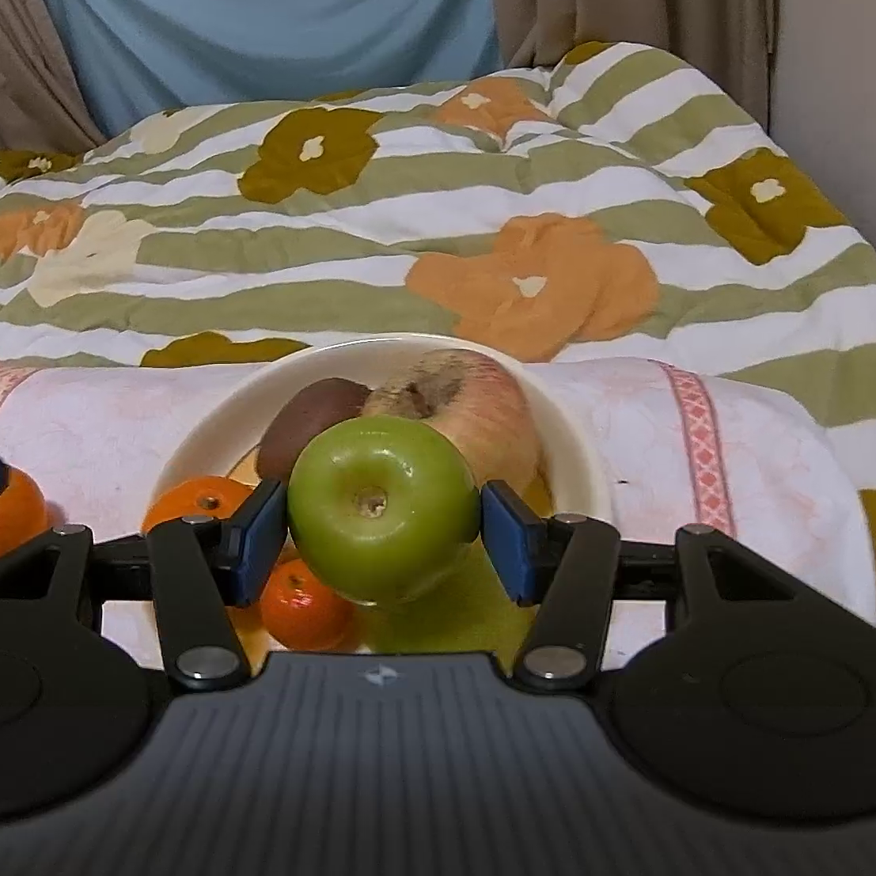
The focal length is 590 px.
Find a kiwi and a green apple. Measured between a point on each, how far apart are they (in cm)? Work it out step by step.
Kiwi: pixel (328, 402), depth ≈ 26.4 cm
Green apple: pixel (381, 494), depth ≈ 13.2 cm
Offset across the image ≈ 2.5 cm
Depth offset = 26.4 - 13.2 = 13.2 cm
Straight-line distance = sqrt(offset across the image^2 + depth offset^2) = sqrt(2.5^2 + 13.2^2) = 13.4 cm
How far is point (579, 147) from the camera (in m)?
0.750
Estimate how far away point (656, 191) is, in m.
0.667
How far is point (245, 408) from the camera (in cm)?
29.6
